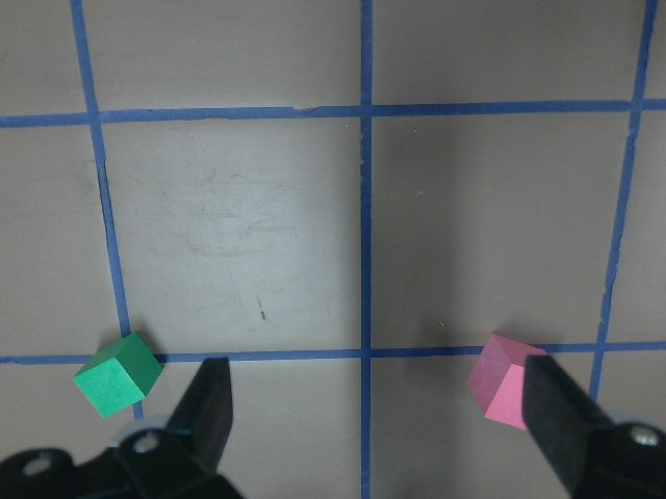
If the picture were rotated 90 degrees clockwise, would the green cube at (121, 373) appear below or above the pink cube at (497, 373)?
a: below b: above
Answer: b
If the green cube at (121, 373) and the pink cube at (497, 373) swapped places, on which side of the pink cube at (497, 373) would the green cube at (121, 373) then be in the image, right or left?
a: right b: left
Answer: a
